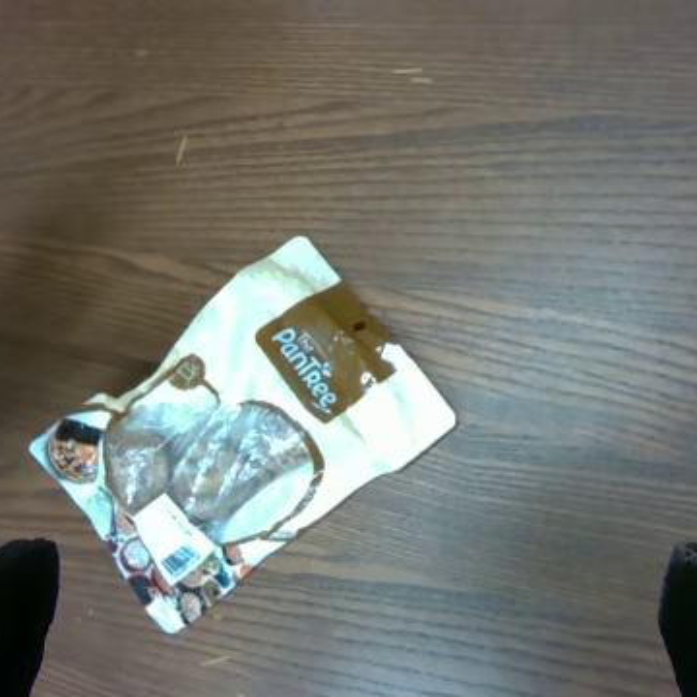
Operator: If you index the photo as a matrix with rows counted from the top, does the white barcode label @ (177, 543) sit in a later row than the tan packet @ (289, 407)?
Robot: Yes.
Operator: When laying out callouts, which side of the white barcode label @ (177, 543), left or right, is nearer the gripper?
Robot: Right.
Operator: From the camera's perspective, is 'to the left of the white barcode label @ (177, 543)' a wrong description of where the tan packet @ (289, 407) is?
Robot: Yes.
